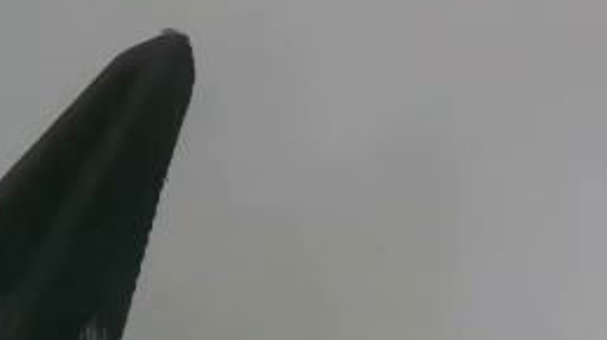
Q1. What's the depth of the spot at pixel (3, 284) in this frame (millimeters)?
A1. ~86 mm

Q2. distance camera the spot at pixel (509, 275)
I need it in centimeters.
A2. ~25.3 cm

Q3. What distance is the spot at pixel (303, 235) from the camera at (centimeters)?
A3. ~27.3 cm

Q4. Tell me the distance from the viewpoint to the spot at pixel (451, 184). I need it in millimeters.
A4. ~282 mm

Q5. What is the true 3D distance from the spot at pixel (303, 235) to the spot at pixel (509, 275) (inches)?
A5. ~2.9 in

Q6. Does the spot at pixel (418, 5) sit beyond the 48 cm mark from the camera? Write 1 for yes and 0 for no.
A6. 0

